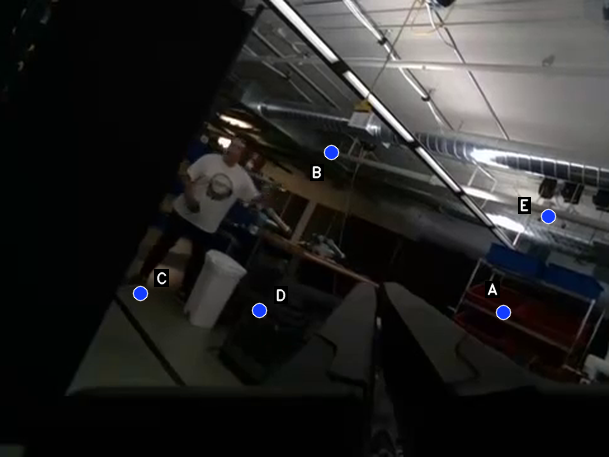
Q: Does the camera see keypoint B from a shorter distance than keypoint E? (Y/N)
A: N
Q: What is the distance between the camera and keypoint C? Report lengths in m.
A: 3.97 m
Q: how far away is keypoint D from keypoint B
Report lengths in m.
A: 2.64 m
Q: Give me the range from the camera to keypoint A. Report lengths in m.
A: 3.69 m
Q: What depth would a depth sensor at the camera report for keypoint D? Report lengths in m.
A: 3.26 m
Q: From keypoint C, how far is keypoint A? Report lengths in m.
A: 3.40 m
